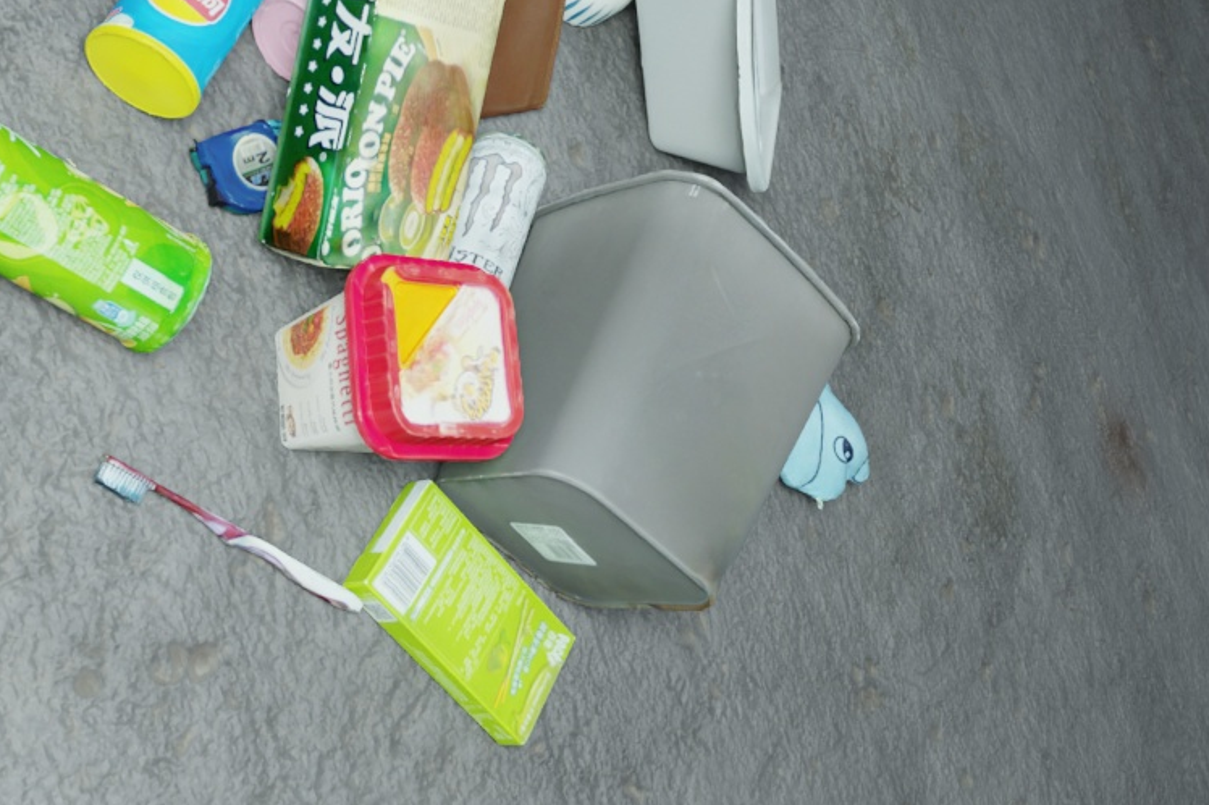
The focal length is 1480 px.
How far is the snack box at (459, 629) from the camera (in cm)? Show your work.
Opposite edges: (379, 526), (549, 696)
Physical size parallel to the image plane ≈ 15.0 cm
Apparent size = √((549 − 379)² + (696 − 526)²) = 240 px
Depth = focal length × physical size / apparent size = 1480 × 15.0 / 240 = 92.5 cm
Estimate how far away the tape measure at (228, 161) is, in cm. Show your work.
Opposite edges: (257, 120), (256, 214)
Physical size parallel to the image plane ≈ 5.7 cm
Apparent size = √((257 − 256)² + (214 − 120)²) = 94 px
Depth = focal length × physical size / apparent size = 1480 × 5.7 / 94 = 89.7 cm
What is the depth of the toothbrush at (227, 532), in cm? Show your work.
Opposite edges: (98, 466), (361, 611)
Physical size parallel to the image plane ≈ 16.9 cm
Apparent size = √((361 − 98)² + (611 − 466)²) = 300 px
Depth = focal length × physical size / apparent size = 1480 × 16.9 / 300 = 83.4 cm
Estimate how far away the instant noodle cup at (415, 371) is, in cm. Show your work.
Opposite edges: (277, 357), (520, 357)
Physical size parallel to the image plane ≈ 14.2 cm
Apparent size = 520 − 277 = 243 px
Depth = focal length × physical size / apparent size = 1480 × 14.2 / 243 = 86.5 cm
